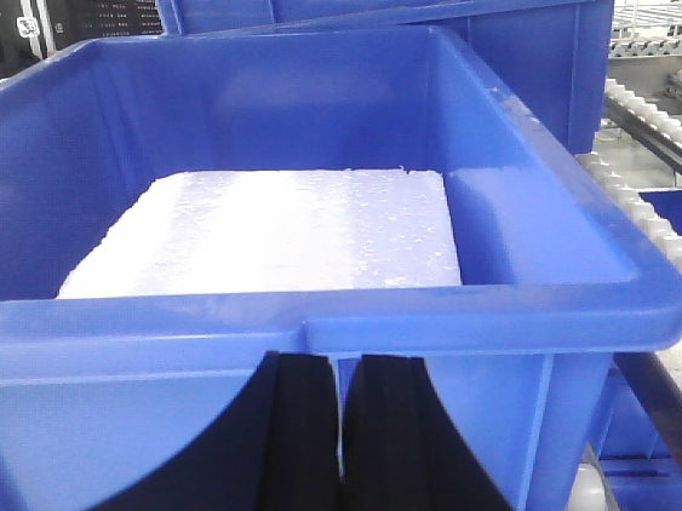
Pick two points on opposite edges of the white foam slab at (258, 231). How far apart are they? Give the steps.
Physical size ≈ 24.5 cm
Opposite edges: (105, 236), (451, 225)
Size in the image = √((451 − 105)² + (236 − 225)²) = 346 px
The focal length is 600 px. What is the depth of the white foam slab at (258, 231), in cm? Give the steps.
Depth = focal length × physical size / size in the image = 600 × 24.5 / 346 = 42.5 cm
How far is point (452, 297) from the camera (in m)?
0.17
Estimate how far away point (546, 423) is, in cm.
20.9
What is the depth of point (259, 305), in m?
0.17
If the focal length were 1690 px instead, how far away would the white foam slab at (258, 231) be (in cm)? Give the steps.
Depth = focal length × physical size / size in the image = 1690 × 24.5 / 346 = 119.7 cm
